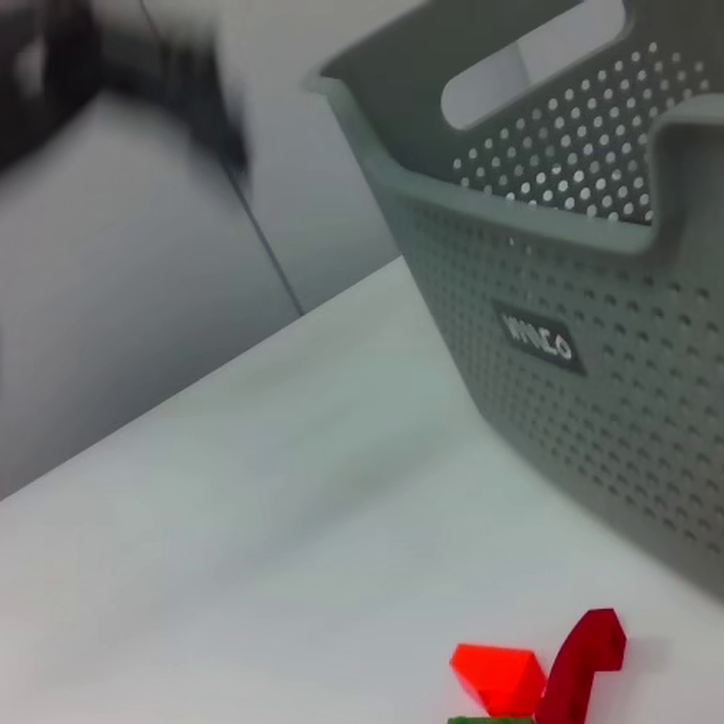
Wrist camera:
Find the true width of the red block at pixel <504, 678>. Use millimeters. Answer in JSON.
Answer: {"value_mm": 30}
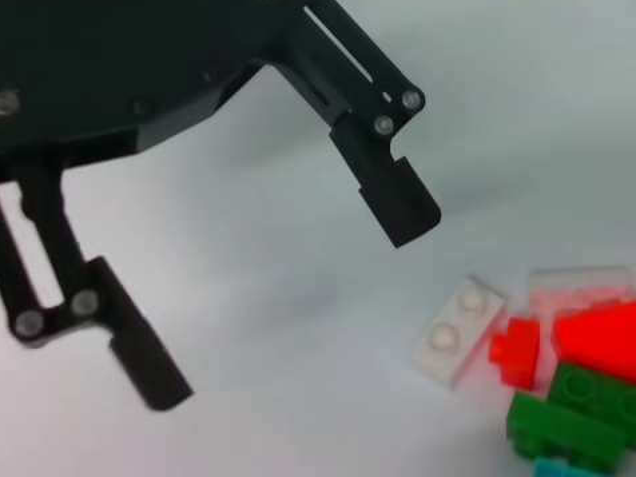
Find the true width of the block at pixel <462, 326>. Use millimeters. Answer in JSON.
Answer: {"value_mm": 17}
